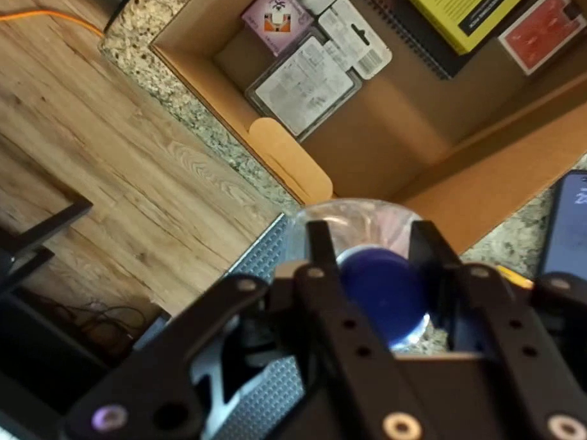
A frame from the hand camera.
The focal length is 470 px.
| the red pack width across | 7 centimetres |
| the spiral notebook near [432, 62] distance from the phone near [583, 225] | 27 centimetres |
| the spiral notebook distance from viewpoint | 61 centimetres |
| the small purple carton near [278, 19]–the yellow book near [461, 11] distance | 22 centimetres |
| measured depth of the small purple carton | 55 centimetres |
